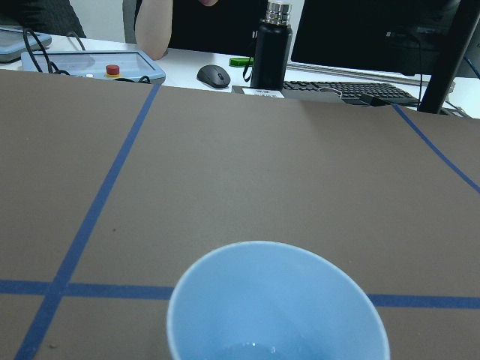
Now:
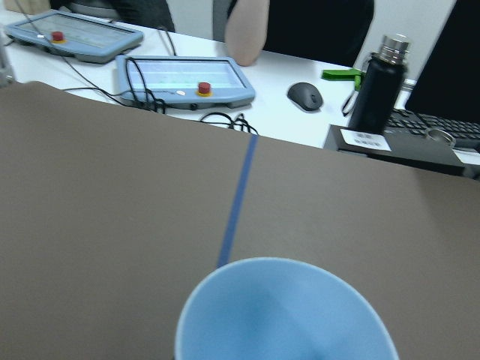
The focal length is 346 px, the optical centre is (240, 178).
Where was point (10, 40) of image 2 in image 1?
out of view
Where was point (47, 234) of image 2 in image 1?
out of view
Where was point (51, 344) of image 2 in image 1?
out of view
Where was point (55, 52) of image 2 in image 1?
out of view
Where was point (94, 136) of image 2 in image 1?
out of view
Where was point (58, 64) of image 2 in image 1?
out of view
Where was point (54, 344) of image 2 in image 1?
out of view
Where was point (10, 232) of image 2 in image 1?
out of view
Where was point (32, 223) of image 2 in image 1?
out of view
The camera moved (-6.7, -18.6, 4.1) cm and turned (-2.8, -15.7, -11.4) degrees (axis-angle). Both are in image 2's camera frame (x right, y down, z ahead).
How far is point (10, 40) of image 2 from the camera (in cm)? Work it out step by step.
Same point in image 1: out of view, so can't triangulate
Depth by eye ~ 88.7 cm
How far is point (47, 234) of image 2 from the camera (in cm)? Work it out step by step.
Same point in image 1: out of view, so can't triangulate
Depth by eye ~ 36.5 cm
